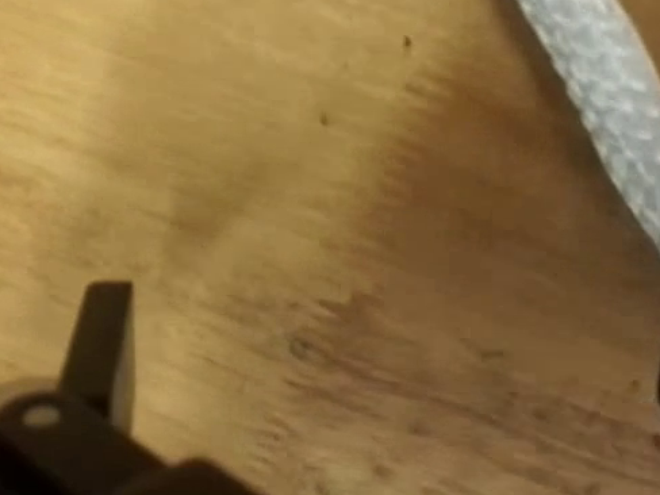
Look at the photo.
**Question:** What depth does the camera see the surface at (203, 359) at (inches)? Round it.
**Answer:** 8 inches

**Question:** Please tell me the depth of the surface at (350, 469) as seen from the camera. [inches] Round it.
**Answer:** 8 inches

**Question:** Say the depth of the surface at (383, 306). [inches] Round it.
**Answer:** 8 inches

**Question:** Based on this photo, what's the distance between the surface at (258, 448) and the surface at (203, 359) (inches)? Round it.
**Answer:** 1 inch

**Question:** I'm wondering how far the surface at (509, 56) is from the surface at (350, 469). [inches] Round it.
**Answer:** 4 inches

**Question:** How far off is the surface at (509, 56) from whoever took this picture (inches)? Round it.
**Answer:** 7 inches

